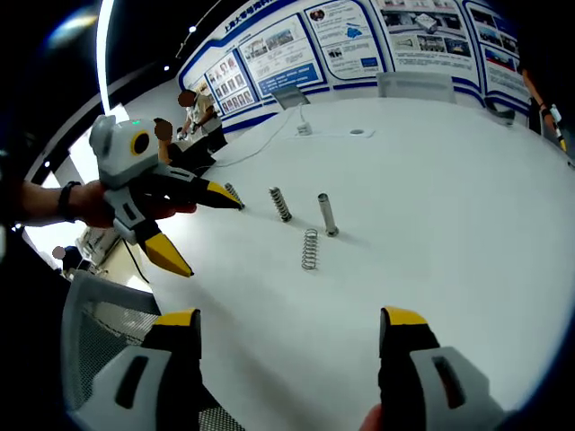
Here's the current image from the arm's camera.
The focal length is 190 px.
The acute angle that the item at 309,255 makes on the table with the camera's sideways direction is 82°.
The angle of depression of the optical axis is 37°.
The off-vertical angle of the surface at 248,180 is 90°.
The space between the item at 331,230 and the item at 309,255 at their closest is 13 mm.
